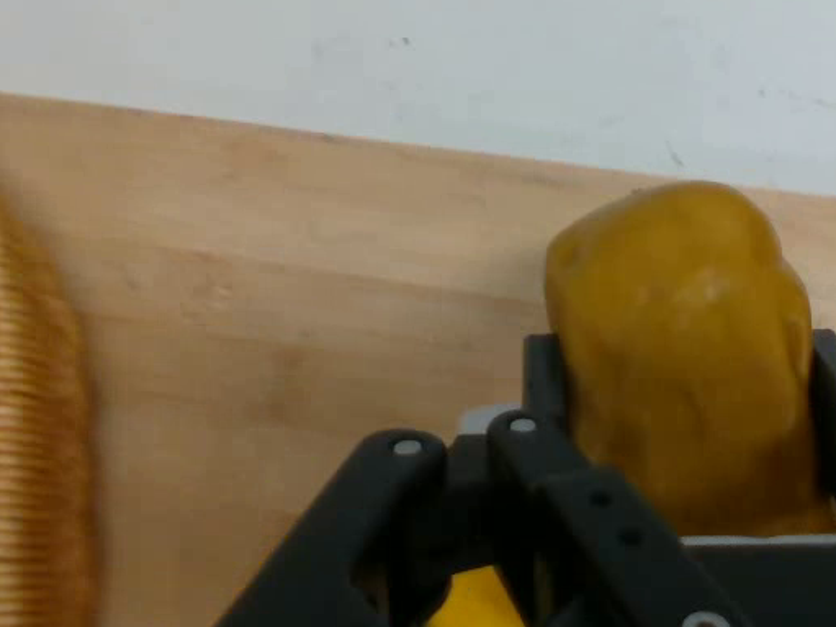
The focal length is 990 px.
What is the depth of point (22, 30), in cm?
36.1
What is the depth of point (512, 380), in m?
0.303
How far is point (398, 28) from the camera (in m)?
0.346
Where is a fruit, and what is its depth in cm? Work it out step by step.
Location: (684, 339)
Endpoints: (571, 387), (811, 350)
Apparent span = √((811 − 571)² + (387 − 350)²) = 243 px
Physical span ≈ 4.3 cm
Depth = focal length × physical span / apparent span = 990 × 4.3 / 243 = 17.5 cm
